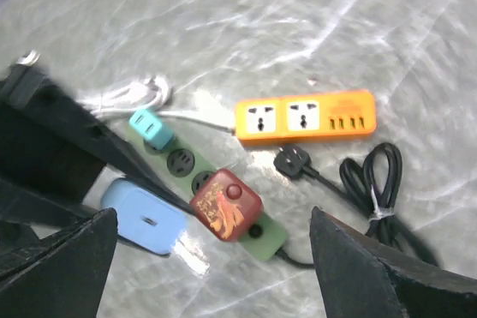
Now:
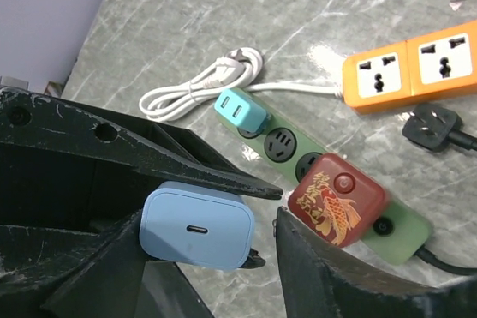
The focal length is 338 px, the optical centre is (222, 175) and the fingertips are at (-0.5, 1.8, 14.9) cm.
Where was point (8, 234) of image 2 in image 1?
out of view
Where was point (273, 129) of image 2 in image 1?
[176, 149]
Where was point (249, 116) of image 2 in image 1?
[159, 134]
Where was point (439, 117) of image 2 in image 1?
[298, 154]
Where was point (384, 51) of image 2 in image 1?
[266, 102]
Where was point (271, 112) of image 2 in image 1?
[176, 135]
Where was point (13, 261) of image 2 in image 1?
out of view
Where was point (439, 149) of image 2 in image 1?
[296, 178]
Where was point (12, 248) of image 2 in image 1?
out of view
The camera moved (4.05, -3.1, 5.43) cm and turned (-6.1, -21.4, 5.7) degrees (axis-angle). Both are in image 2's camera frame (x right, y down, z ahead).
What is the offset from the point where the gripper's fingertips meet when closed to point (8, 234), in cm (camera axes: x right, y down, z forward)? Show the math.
In image 1: out of view, so can't triangulate
Depth by eye ≈ 13.7 cm
Right of the camera = (x − centre x) × depth ÷ focal length = (8 − 222) × 13.7 ÷ 338 = -8.7 cm
Down from the camera = (y − centre y) × depth ÷ focal length = (234 − 175) × 13.7 ÷ 338 = 2.4 cm
From the fingertips = (right, down, depth) − fingertips = (-8.7, 2.4, 13.7) − (-0.5, 1.8, 14.9) = (-8.2, 0.6, -1.2) cm
Between the fingers? no
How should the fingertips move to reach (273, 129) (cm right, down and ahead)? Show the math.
In image 1: (176, 149)
Lens distortion: small
Corrected for the turn = (176, 149) rotated by (6.1, 21.4, -5.7) degrees = (300, 110)
Parallax in x = 300 − 273 = 27 px
Pixels from centre = 300 − 222 = 78 px
Depth = (focal length × move right − pixels from centre × move ahead) ÷ parallax = (338 × 4.05 − 78 × 5.43) ÷ 27 = (1368.9 − 423.54) ÷ 27 = 945.36 ÷ 27 = 35.0 cm
Right of the camera = (x − centre x) × depth ÷ focal length = (273 − 222) × 35.0 ÷ 338 = 5.3 cm
Down from the camera = (y − centre y) × depth ÷ focal length = (129 − 175) × 35.0 ÷ 338 = -4.8 cm
From the fingertips = (right, down, depth) − fingertips = (5.3, -4.8, 35.0) − (-0.5, 1.8, 14.9) = (5.8, -6.6, 20.1) cm
Between the fingers? no
